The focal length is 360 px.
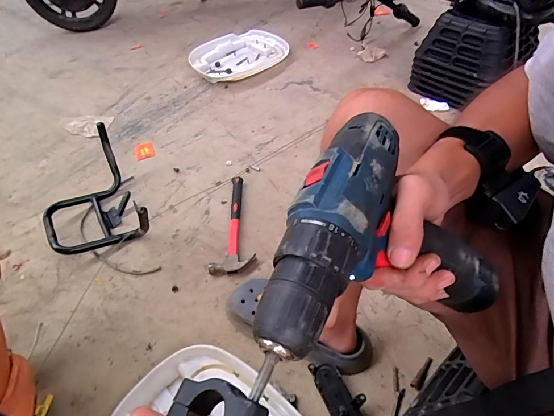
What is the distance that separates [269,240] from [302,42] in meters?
0.925

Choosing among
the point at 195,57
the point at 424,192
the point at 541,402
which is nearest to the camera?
the point at 424,192

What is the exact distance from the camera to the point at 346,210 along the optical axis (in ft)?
0.684

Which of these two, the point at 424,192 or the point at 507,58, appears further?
the point at 507,58

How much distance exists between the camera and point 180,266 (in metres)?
0.791

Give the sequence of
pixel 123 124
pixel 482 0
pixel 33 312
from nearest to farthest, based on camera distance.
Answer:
pixel 33 312 → pixel 482 0 → pixel 123 124

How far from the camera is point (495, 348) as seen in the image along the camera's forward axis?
0.369 metres

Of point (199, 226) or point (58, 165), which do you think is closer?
point (199, 226)

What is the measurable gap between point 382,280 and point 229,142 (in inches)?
33.69

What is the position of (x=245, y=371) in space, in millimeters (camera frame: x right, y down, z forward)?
(-53, 275, 608)

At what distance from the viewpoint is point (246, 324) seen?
25.85 inches

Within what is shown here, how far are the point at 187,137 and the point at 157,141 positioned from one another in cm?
8.9

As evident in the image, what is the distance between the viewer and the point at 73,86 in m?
1.257

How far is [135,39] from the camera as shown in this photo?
144.5 centimetres

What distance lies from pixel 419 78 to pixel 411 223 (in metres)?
1.042

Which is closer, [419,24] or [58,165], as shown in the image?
[58,165]

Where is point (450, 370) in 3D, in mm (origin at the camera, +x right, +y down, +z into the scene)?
(244, 228, 508)

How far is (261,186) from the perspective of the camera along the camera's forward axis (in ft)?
3.031

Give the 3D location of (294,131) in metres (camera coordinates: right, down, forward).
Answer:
(0.050, -0.223, 1.057)

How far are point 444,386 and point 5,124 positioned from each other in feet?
4.353

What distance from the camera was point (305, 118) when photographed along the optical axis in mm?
1097

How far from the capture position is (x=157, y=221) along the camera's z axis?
0.855 meters

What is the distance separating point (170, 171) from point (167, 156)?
61mm
